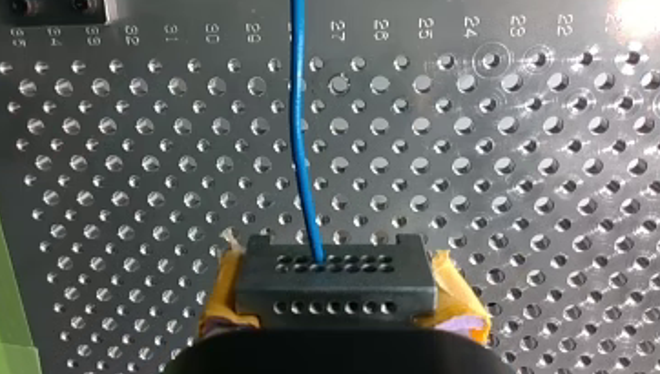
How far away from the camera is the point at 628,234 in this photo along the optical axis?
0.272 meters

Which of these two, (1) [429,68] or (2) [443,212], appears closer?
(1) [429,68]

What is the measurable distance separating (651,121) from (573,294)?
0.094 meters

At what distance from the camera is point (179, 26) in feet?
0.859

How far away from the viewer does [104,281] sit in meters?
0.317

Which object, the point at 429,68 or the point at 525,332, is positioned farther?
the point at 525,332

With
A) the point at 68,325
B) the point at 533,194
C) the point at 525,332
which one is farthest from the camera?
the point at 68,325

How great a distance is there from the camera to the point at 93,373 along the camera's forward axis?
0.341m

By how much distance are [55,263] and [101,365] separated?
2.87 inches

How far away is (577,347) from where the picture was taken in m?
0.297

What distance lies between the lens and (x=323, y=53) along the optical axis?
259 millimetres

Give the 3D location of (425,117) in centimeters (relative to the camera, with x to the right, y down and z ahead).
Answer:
(4.6, -3.3, 26.4)

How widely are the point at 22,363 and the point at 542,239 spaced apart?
0.320 m

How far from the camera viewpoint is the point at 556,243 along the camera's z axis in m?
0.278

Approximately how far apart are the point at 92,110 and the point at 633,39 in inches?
10.17

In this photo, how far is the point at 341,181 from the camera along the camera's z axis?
0.916ft

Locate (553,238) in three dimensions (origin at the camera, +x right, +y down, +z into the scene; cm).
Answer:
(11.2, 2.6, 27.7)
